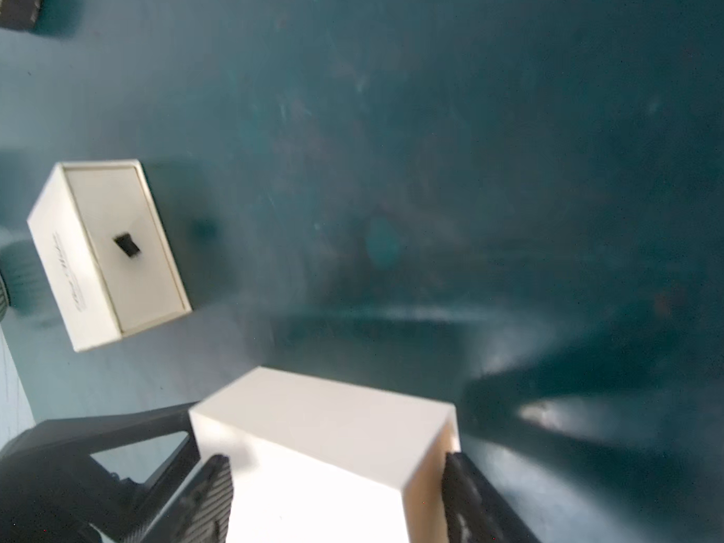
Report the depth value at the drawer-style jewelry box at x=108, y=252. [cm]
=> Around 15.9 cm.
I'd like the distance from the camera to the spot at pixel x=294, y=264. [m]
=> It's about 0.138 m away.
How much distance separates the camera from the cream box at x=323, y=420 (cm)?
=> Its depth is about 10.6 cm.
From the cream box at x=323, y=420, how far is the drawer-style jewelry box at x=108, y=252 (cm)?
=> About 13.4 cm apart.
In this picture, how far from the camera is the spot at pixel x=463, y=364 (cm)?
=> 11.0 cm from the camera.
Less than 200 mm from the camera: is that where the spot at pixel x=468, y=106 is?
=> Yep
